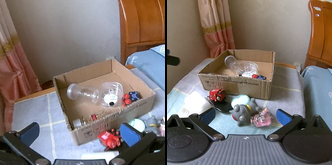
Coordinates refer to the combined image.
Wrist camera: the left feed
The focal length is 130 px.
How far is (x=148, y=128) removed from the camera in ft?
0.92

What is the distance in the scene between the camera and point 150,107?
344 mm

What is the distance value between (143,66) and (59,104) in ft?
1.92

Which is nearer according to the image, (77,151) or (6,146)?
(6,146)

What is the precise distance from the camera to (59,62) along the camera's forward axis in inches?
39.97

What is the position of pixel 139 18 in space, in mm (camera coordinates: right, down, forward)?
(401, -461, 772)

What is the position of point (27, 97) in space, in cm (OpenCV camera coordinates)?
(-23.0, 5.9, 50.1)

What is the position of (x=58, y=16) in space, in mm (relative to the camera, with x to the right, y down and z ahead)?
(-164, -466, 812)

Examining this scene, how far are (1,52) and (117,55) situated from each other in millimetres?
920

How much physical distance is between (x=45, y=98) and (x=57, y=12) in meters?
0.63

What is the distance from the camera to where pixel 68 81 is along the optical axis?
49.2 cm

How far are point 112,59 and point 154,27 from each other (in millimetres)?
632

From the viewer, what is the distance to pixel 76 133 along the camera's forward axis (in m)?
0.28

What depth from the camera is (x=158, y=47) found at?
828 millimetres

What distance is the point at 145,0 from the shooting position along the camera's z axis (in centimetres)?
73.7

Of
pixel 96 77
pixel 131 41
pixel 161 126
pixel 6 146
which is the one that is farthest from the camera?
pixel 131 41

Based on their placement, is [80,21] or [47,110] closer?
[47,110]

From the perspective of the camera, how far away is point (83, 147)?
30.7 cm

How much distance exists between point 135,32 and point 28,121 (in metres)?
0.84

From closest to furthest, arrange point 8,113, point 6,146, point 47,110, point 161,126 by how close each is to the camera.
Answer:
point 6,146
point 161,126
point 47,110
point 8,113

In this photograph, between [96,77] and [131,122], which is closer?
[131,122]

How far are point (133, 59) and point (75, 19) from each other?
1.637ft

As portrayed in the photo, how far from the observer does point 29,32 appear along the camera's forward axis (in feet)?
2.69
